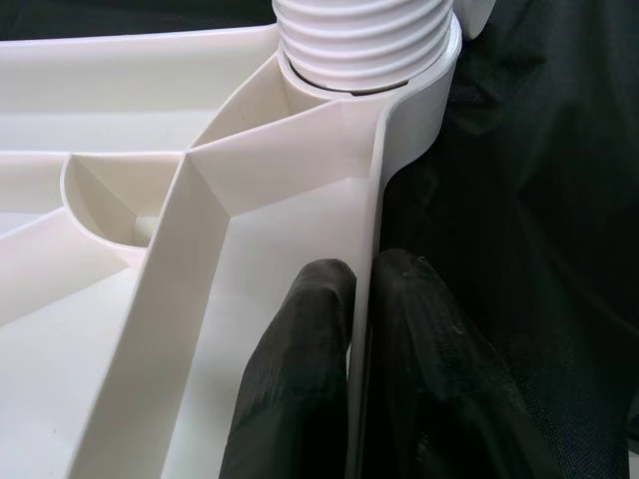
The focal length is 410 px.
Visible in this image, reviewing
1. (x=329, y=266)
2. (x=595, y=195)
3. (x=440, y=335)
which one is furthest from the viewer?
(x=595, y=195)

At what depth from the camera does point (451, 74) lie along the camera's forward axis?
131 mm

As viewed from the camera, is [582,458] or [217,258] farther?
[217,258]

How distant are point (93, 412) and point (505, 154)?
144 millimetres

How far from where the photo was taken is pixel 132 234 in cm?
15.7

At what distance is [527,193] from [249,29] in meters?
0.124

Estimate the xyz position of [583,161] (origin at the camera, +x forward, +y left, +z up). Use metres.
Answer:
(0.136, -0.087, 0.026)

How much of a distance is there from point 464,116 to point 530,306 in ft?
0.259

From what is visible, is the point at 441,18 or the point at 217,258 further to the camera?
the point at 217,258

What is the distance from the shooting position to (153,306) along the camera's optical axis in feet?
0.371

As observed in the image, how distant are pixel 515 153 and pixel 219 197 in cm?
10.7

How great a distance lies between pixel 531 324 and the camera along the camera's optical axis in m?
0.110

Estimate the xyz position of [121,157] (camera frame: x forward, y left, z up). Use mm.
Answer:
(138, 69, 28)

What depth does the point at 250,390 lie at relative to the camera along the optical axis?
6.6 centimetres

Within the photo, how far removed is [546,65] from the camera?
6.27 inches

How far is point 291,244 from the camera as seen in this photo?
0.480ft

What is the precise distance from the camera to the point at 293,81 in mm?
135

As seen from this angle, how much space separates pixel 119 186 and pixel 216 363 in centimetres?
7.5

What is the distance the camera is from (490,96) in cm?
15.9

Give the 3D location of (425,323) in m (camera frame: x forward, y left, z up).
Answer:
(0.065, -0.016, -0.014)

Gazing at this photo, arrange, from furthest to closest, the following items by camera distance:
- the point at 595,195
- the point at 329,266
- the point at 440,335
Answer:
the point at 595,195, the point at 329,266, the point at 440,335

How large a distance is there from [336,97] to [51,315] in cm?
13.1
